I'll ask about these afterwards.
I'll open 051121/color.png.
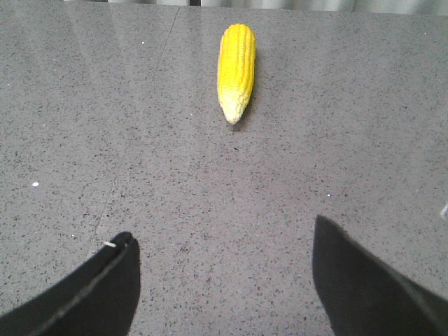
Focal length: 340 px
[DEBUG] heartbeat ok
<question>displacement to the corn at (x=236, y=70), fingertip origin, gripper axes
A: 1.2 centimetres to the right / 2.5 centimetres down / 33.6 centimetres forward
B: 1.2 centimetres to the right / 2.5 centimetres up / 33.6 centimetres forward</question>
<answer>B</answer>
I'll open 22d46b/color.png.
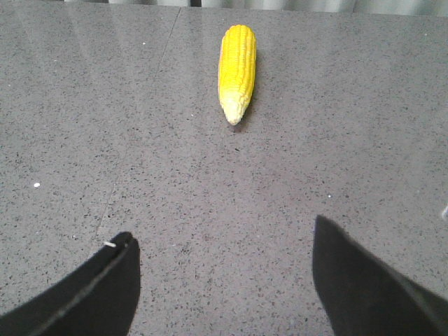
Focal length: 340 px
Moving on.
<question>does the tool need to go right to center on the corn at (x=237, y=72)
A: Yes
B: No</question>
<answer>A</answer>
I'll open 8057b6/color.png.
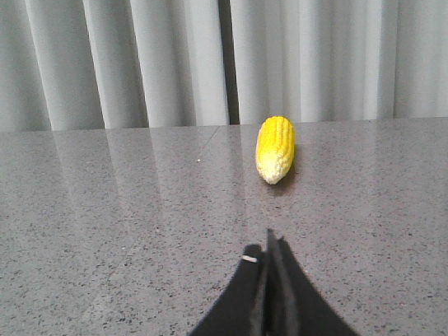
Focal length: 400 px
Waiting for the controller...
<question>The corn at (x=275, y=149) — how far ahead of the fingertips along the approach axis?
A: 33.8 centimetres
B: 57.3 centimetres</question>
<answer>A</answer>
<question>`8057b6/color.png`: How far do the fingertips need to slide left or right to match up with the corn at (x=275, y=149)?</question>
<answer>1.1 centimetres to the right</answer>
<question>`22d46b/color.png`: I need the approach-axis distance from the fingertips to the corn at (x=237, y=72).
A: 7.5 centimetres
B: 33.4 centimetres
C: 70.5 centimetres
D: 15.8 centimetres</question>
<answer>B</answer>
